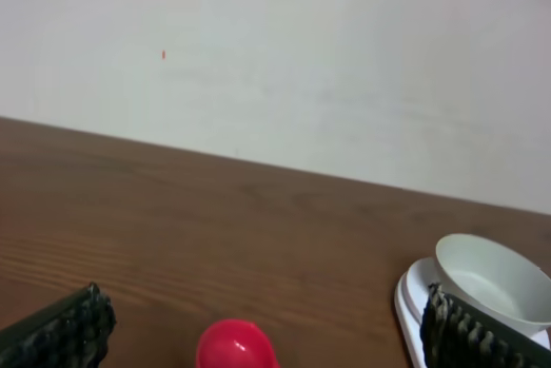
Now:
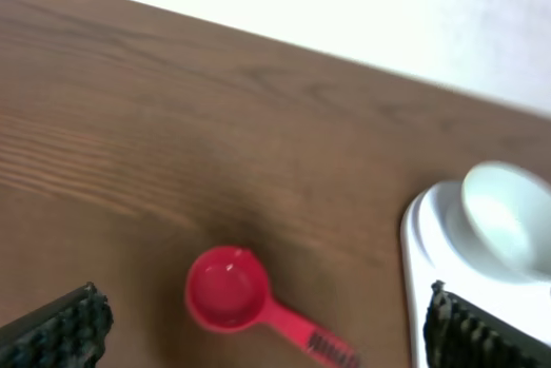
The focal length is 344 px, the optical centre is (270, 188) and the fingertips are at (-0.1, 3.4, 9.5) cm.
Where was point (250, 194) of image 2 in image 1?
[250, 282]
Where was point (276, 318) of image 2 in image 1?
out of view
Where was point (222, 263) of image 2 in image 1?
[229, 336]
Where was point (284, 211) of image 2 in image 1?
[283, 295]
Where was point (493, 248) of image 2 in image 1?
[479, 305]
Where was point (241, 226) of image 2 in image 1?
[245, 310]
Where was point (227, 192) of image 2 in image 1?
[229, 281]
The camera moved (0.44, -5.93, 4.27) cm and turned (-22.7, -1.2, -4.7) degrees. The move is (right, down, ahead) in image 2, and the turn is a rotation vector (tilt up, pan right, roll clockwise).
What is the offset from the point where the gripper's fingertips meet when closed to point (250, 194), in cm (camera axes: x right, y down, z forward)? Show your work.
In image 1: (250, 282)
Lens distortion: small
Corrected for the turn = (250, 282) rotated by (22.7, 1.2, 4.7) degrees = (256, 142)
Shift in y = 142 − 194 = -52 px
Pixels from centre = 142 − 188 = -46 px
Depth = (focal length × move down − pixels from centre × move ahead) ÷ shift = (344 × (-5.93) − (-46) × 4.27) ÷ (-52) = (-2039.92 − (-196.42)) ÷ (-52) = -1843.5 ÷ (-52) = 35.5 cm
Right of the camera = (x − centre x) × depth ÷ focal length = (250 − 270) × 35.5 ÷ 344 = -2.1 cm
Down from the camera = (y − centre y) × depth ÷ focal length = (194 − 188) × 35.5 ÷ 344 = 0.6 cm
Offset = (right, down, depth) − fingertips = (-2.1, 0.6, 35.5) − (-0.1, 3.4, 9.5) = (-2.0, -2.8, 26.0) cm
Would closing now pinch that exact spot? no
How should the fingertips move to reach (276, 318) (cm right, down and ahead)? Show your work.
In image 1: out of view, so can't triangulate
Depth by eye ≈ 26.5 cm
Right of the camera = (x − centre x) × depth ÷ focal length = (276 − 270) × 26.5 ÷ 344 = 0.5 cm
Down from the camera = (y − centre y) × depth ÷ focal length = (318 − 188) × 26.5 ÷ 344 = 10.0 cm
Offset = (right, down, depth) − fingertips = (0.5, 10.0, 26.5) − (-0.1, 3.4, 9.5) = (0.6, 6.6, 17.0) cm
Would closing now pinch that exact spot? no
